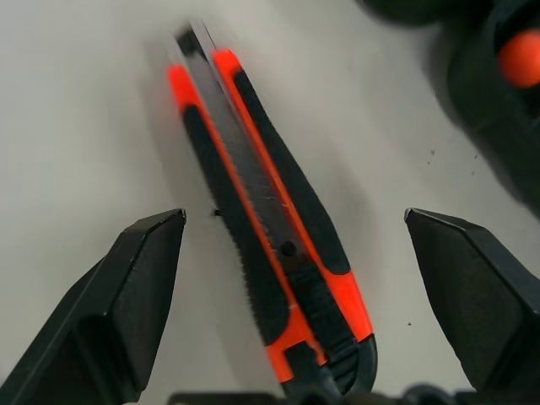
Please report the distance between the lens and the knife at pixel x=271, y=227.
104 mm
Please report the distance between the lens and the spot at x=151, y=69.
120 mm
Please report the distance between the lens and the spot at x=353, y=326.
96 mm
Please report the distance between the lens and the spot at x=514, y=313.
61 mm
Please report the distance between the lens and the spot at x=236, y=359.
106 mm
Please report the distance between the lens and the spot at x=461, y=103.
139 mm
